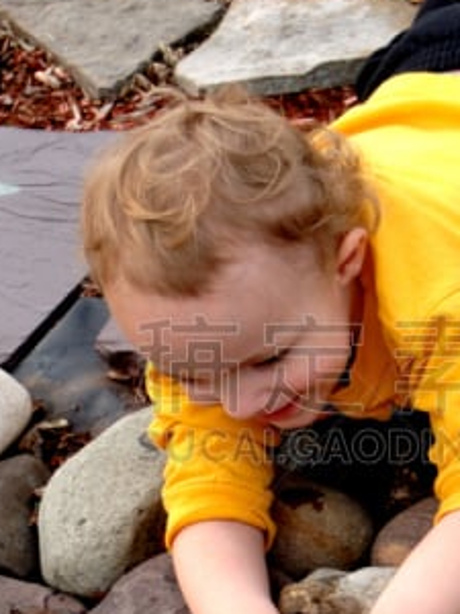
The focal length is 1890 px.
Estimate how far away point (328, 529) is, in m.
2.920
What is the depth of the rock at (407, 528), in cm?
283.6
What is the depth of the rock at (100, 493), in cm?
296.5
